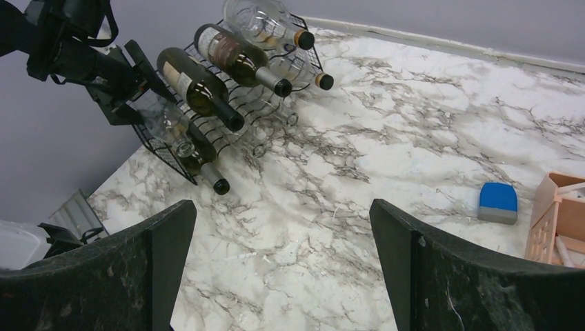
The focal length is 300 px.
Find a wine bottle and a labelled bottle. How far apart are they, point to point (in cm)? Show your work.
Wine bottle: at (236, 56), depth ≈ 51.7 cm
Labelled bottle: at (259, 18), depth ≈ 57.3 cm
Gap across the image ≈ 9.9 cm
Depth gap = 57.3 − 51.7 = 5.6 cm
Total distance = √(gap across the image² + depth gap²) = √(9.9² + 5.6²) = 11.4 cm
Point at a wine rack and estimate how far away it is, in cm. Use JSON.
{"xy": [265, 110], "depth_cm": 67.1}
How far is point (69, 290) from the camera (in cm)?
6.6
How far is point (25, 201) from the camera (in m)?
0.668
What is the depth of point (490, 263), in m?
0.068
